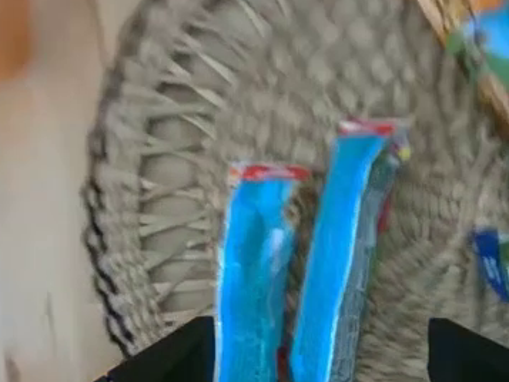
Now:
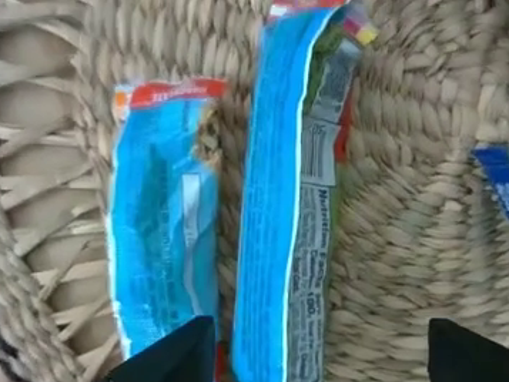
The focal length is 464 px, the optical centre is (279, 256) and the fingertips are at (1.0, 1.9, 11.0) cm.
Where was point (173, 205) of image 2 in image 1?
[265, 248]
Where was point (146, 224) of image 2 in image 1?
[247, 258]
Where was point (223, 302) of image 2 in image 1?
[286, 319]
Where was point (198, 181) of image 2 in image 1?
[283, 234]
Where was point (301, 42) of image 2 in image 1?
[364, 155]
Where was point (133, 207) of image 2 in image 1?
[239, 246]
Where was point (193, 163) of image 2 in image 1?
[281, 221]
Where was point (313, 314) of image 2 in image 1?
[351, 332]
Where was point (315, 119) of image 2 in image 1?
[367, 203]
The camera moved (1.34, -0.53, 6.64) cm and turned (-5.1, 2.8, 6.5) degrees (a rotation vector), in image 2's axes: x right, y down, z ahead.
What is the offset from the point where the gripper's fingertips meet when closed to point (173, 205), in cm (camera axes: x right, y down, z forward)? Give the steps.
In image 1: (265, 248)
Lens distortion: small
With the camera's turn undone = (265, 248) rotated by (5.1, -2.8, -6.5) degrees = (239, 209)
Disparity in x = 239 − 173 = 66 px
Pixels from centre = 239 − 279 = -40 px
Depth = (focal length × move right − pixels from centre × move ahead) ÷ disparity = (464 × 1.34 − (-40) × 6.64) ÷ 66 = (621.76 − (-265.6)) ÷ 66 = 887.36 ÷ 66 = 13.4 cm
Right of the camera = (x − centre x) × depth ÷ focal length = (173 − 279) × 13.4 ÷ 464 = -3.1 cm
Down from the camera = (y − centre y) × depth ÷ focal length = (205 − 256) × 13.4 ÷ 464 = -1.5 cm
From the fingertips = (right, down, depth) − fingertips = (-3.1, -1.5, 13.4) − (1.0, 1.9, 11.0) = (-4.1, -3.4, 2.4) cm
Would closing now pinch that exact spot? no
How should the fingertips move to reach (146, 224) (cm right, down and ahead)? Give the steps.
In image 1: (247, 258)
Lens distortion: small
With the camera's turn undone = (247, 258) rotated by (5.1, -2.8, -6.5) degrees = (222, 222)
Disparity in x = 222 − 146 = 76 px
Pixels from centre = 222 − 279 = -57 px
Depth = (focal length × move right − pixels from centre × move ahead) ÷ disparity = (464 × 1.34 − (-57) × 6.64) ÷ 76 = (621.76 − (-378.48)) ÷ 76 = 1000.24 ÷ 76 = 13.2 cm
Right of the camera = (x − centre x) × depth ÷ focal length = (146 − 279) × 13.2 ÷ 464 = -3.8 cm
Down from the camera = (y − centre y) × depth ÷ focal length = (224 − 256) × 13.2 ÷ 464 = -0.9 cm
From the fingertips = (right, down, depth) − fingertips = (-3.8, -0.9, 13.2) − (1.0, 1.9, 11.0) = (-4.8, -2.8, 2.2) cm
Would closing now pinch that exact spot? no
